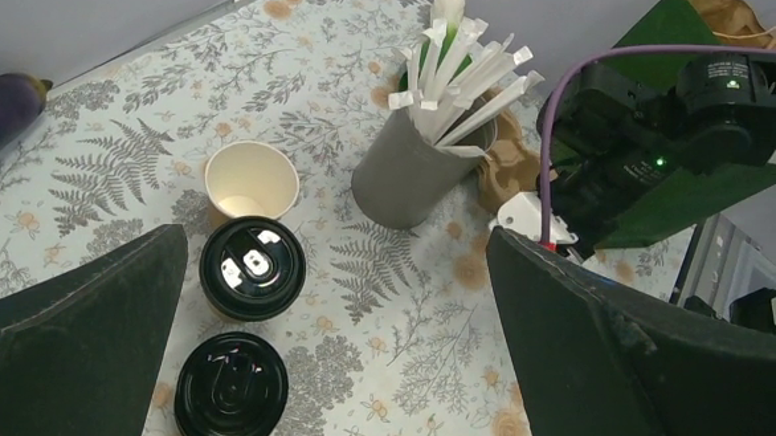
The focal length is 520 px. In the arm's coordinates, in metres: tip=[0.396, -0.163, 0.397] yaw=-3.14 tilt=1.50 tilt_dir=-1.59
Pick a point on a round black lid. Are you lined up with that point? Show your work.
Round black lid: pixel (233, 379)
Going straight down, the gripper lands at: (212, 432)
Error right in the image ≈ 0.012 m
Error up in the image ≈ 0.042 m
Image right, in the arm's axes = (cos(yaw), sin(yaw)) = (cos(-3.14), sin(-3.14)) = (-1.000, -0.002)
Image up, in the arm's axes = (-sin(yaw), cos(yaw)) = (0.002, -1.000)
Move = error right × image right + error up × image up = 0.012 × (-1.000, -0.002) + 0.042 × (0.002, -1.000) = (-0.012, -0.042) m
Goal = tip + move = (0.396, -0.163) + (-0.012, -0.042) = (0.384, -0.205) m
Distance to move = √((-0.012)² + (-0.042)²) = 0.044 m
Lined up (within 0.02 m)? 0.044 ≥ 0.02, so no
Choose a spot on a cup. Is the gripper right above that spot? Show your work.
Cup: pixel (250, 178)
Going straight down, the gripper lands at: (212, 432)
Error right in the image ≈ 0.002 m
Error up in the image ≈ 0.233 m
Image right, in the arm's axes = (cos(yaw), sin(yaw)) = (cos(-3.14), sin(-3.14)) = (-1.000, -0.002)
Image up, in the arm's axes = (-sin(yaw), cos(yaw)) = (0.002, -1.000)
Move = error right × image right + error up × image up = 0.002 × (-1.000, -0.002) + 0.233 × (0.002, -1.000) = (-0.002, -0.233) m
Goal = tip + move = (0.396, -0.163) + (-0.002, -0.233) = (0.394, -0.396) m
Distance to move = √((-0.002)² + (-0.233)²) = 0.233 m
Lined up (within 0.02 m)? 0.233 ≥ 0.02, so no
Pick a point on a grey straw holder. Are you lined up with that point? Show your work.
Grey straw holder: pixel (403, 176)
Going straight down, the gripper lands at: (212, 432)
Error right in the image ≈ 0.152 m
Error up in the image ≈ 0.242 m
Image right, in the arm's axes = (cos(yaw), sin(yaw)) = (cos(-3.14), sin(-3.14)) = (-1.000, -0.002)
Image up, in the arm's axes = (-sin(yaw), cos(yaw)) = (0.002, -1.000)
Move = error right × image right + error up × image up = 0.152 × (-1.000, -0.002) + 0.242 × (0.002, -1.000) = (-0.152, -0.242) m
Goal = tip + move = (0.396, -0.163) + (-0.152, -0.242) = (0.244, -0.405) m
Distance to move = √((-0.152)² + (-0.242)²) = 0.286 m
Lined up (within 0.02 m)? 0.286 ≥ 0.02, so no
